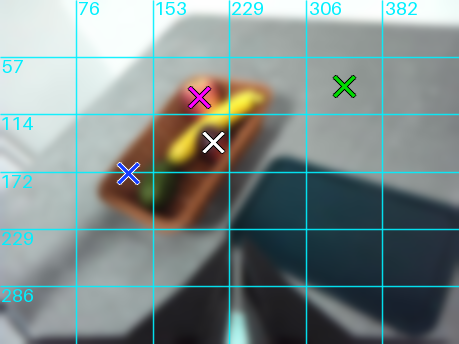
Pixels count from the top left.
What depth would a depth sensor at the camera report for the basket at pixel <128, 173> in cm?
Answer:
55.7 cm
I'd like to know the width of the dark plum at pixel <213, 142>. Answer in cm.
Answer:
5.3 cm
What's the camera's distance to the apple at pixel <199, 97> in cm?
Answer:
56.4 cm
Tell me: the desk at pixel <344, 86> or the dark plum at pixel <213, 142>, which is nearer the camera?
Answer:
the dark plum
